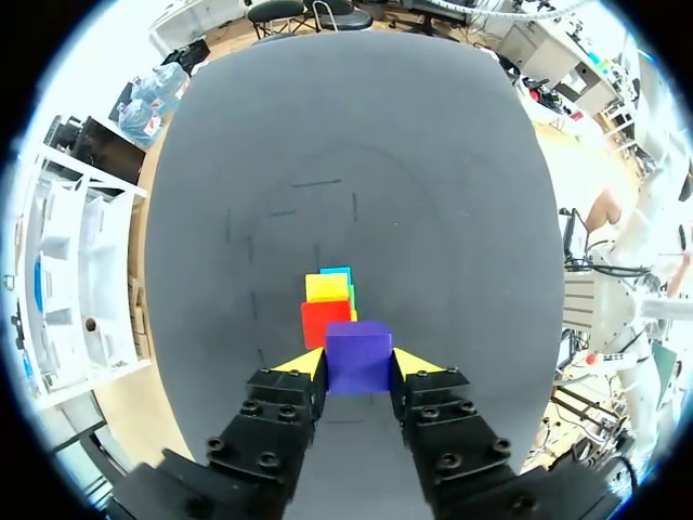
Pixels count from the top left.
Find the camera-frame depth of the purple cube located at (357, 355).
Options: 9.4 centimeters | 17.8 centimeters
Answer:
9.4 centimeters
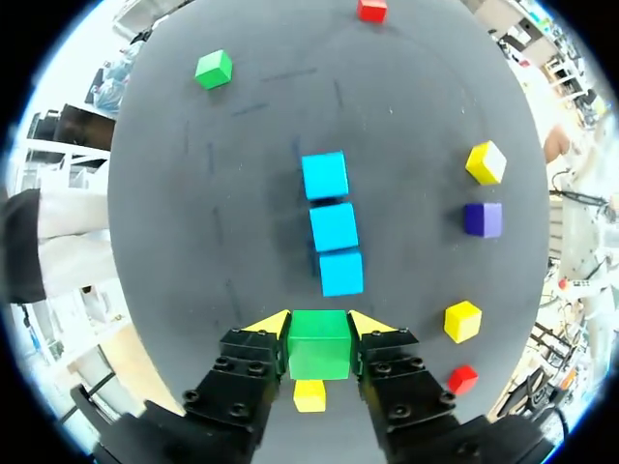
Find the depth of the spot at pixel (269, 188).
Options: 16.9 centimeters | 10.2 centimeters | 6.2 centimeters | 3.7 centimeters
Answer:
16.9 centimeters
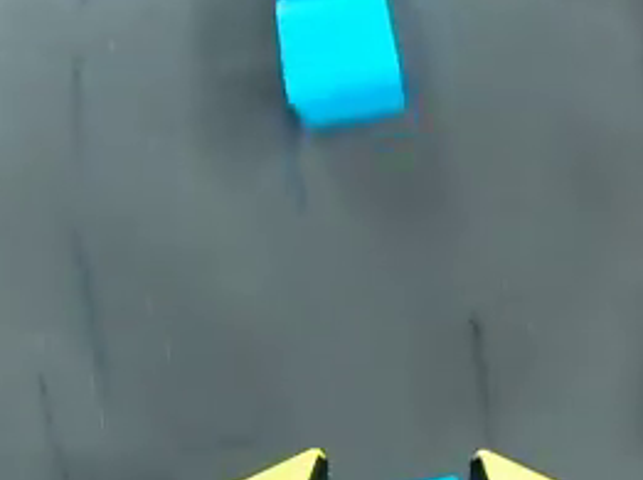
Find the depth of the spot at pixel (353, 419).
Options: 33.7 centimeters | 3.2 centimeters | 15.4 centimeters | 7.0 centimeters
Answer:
15.4 centimeters
